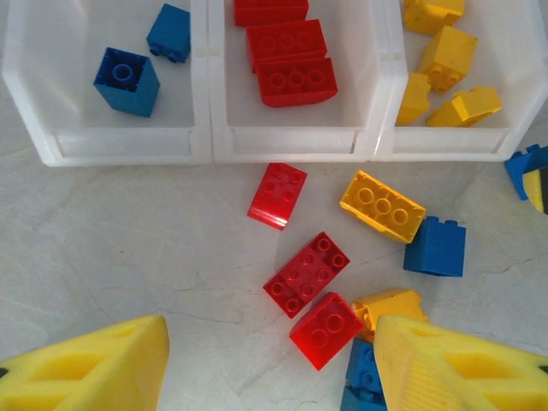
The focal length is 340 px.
If the image were flipped top to bottom before planning, on which side, left or right, would the small blue brick near column 434, row 253 appear? Answer in JSON.
Answer: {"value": "right"}
Is the pixel column number of the small blue brick near column 434, row 253 lower than that of the image's centre column? Answer in JSON.
Answer: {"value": "no"}
